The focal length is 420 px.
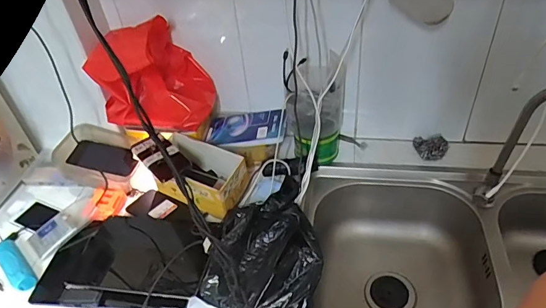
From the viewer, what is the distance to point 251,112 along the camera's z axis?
0.921 m

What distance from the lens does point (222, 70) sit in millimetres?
925

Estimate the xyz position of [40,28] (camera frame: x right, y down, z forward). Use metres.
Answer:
(-0.402, -0.216, 0.748)

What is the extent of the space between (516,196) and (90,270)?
1037mm

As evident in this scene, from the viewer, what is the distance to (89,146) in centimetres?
92.4

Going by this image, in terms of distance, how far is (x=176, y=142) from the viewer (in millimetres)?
868

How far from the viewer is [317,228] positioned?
932 mm

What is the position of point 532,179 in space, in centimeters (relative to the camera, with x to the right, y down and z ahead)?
(51.7, 5.1, 80.1)

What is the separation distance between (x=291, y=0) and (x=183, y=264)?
2.714ft

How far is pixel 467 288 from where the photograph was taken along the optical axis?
32.29 inches

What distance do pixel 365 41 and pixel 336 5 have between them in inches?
8.62

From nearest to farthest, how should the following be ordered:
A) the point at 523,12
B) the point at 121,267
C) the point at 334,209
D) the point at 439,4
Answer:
the point at 439,4, the point at 523,12, the point at 334,209, the point at 121,267

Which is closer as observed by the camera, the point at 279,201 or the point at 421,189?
the point at 279,201

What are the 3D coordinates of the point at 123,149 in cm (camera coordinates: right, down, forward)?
(-32.6, -0.9, 92.8)

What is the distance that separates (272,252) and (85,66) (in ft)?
1.573

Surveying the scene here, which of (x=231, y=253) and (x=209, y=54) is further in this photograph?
(x=209, y=54)

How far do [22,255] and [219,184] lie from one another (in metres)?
0.375

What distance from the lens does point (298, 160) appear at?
843 mm

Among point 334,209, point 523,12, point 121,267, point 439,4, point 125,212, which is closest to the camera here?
point 439,4

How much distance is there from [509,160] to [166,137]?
69.6 cm

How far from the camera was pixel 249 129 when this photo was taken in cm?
86.9

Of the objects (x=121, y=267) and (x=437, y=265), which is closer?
(x=437, y=265)

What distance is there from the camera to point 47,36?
0.754m
